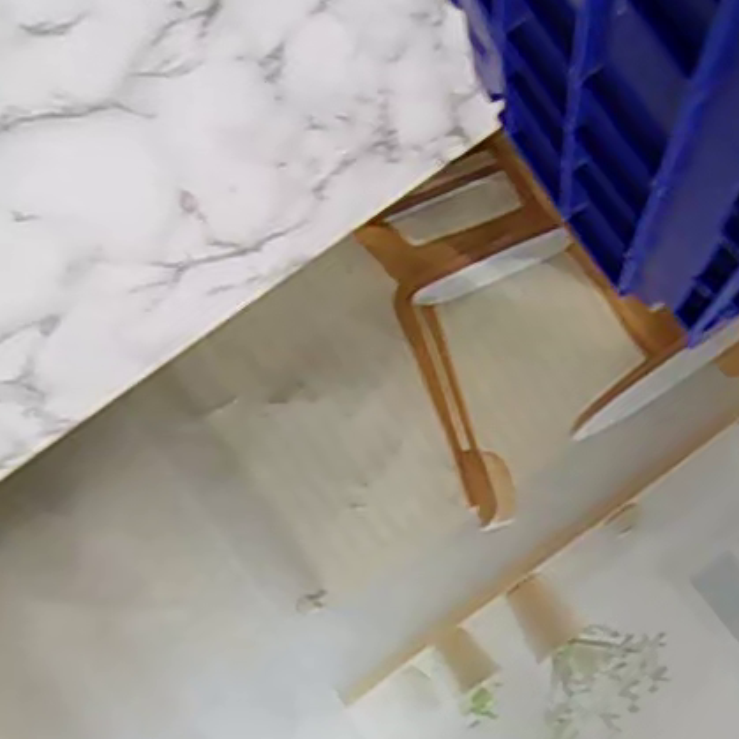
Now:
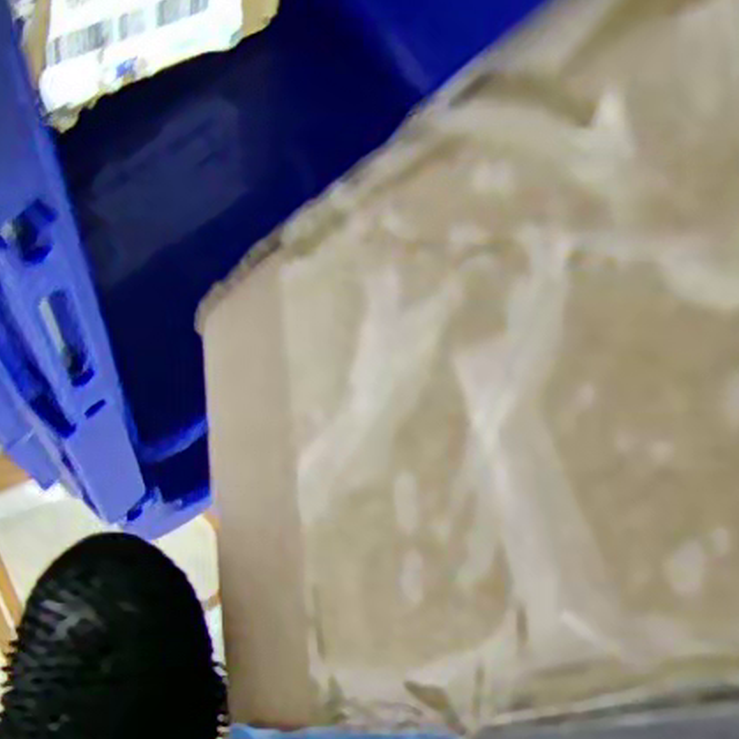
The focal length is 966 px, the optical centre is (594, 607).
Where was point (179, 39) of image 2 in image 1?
out of view
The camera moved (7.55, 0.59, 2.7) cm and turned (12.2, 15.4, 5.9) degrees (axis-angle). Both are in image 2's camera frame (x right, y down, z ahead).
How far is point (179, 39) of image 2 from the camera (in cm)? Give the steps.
Match in image 1: out of view, so can't triangulate
Estimated depth ≈ 28.3 cm
